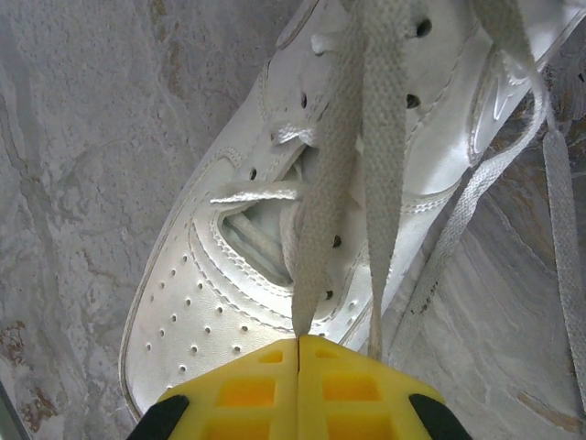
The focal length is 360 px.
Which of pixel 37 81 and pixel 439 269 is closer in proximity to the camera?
pixel 439 269

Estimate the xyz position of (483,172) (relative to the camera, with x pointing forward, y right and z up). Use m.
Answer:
(0.149, 0.079, 0.020)

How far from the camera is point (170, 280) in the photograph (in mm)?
116

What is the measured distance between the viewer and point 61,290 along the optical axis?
0.185m

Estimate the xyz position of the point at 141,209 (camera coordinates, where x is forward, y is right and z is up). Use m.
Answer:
(0.185, -0.079, 0.006)

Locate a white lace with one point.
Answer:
(330, 183)

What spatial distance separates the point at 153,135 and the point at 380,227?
15.1 centimetres

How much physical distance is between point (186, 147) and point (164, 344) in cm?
10.7

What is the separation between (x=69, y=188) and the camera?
0.195 m

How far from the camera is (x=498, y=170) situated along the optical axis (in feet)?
0.494

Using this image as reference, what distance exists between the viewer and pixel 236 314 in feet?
0.342

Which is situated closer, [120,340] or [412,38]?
[412,38]

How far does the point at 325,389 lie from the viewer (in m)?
0.071

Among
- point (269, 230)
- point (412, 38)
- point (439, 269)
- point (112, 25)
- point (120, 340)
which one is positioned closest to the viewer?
point (412, 38)

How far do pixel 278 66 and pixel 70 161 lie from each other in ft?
0.484

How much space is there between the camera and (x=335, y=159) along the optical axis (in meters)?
0.083

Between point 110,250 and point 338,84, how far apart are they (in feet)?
0.508

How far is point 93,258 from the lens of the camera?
0.607 feet
